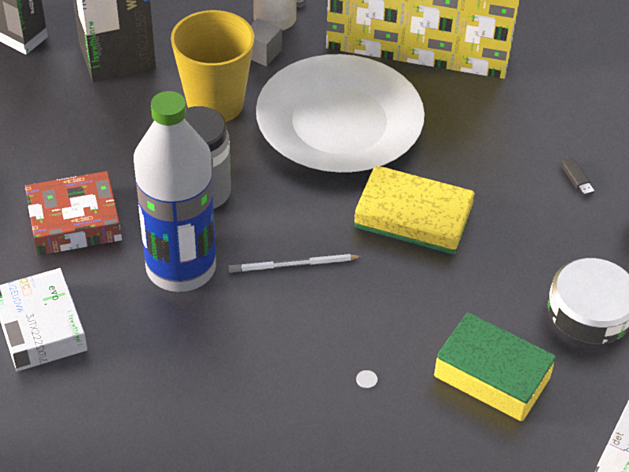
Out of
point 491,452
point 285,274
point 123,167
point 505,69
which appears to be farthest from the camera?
point 505,69

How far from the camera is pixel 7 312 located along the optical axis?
1.263 metres

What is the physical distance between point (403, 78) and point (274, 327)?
36.4 cm

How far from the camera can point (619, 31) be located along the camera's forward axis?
1592 mm

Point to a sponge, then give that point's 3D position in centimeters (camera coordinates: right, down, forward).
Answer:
(494, 366), at (16.5, 11.9, 122.9)

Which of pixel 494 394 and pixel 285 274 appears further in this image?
pixel 285 274

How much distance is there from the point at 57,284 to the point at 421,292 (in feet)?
1.160

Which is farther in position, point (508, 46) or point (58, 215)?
point (508, 46)

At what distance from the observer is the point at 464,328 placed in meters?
1.256

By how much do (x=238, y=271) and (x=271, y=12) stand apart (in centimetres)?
36.7

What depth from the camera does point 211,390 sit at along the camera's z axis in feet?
4.087

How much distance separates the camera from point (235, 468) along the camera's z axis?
1.193m

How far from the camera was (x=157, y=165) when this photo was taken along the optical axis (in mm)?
1198

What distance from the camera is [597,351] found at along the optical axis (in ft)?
4.219

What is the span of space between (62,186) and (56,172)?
55mm

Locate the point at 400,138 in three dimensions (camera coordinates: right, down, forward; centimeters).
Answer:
(9.3, -10.5, 144.7)

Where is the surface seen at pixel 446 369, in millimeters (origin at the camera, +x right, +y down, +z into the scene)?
(122, 123, 1241)

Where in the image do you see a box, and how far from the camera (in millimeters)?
(40, 319), 1259 millimeters

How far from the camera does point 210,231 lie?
1284mm
